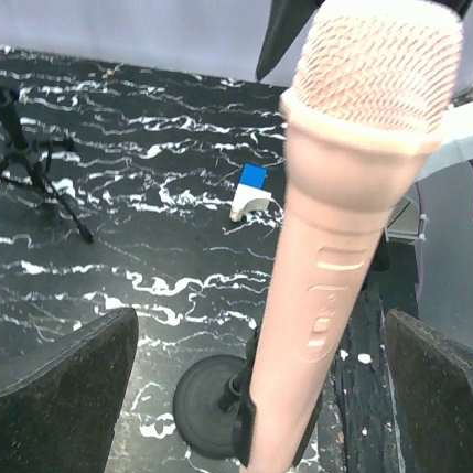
Of the right or left border of the picture, which does the pink microphone sit away from?
left

From the viewpoint of someone looking out from the camera, is the pink microphone on their right or left?
right

